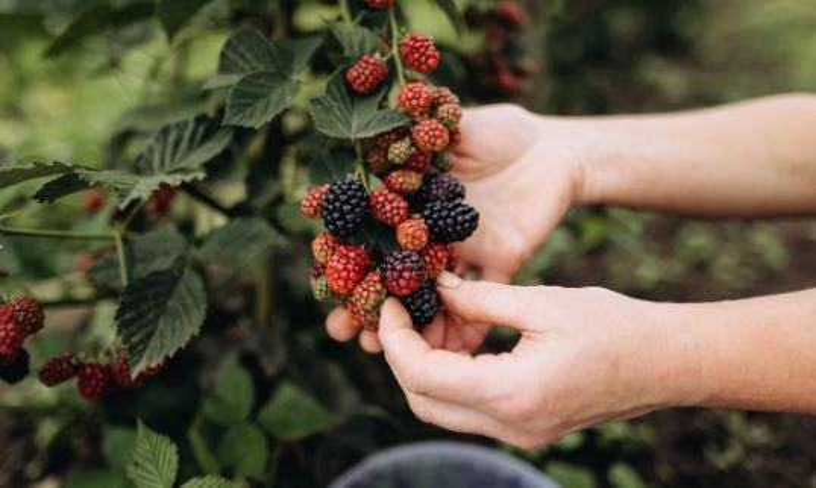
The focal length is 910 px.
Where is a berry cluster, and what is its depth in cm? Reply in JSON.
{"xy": [395, 197], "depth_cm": 39.9}
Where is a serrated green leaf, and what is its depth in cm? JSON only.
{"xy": [160, 315], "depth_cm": 44.2}
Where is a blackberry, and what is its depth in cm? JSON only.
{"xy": [345, 208], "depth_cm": 38.5}
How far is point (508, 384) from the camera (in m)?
0.381
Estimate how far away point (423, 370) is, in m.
0.386
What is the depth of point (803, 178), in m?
0.584
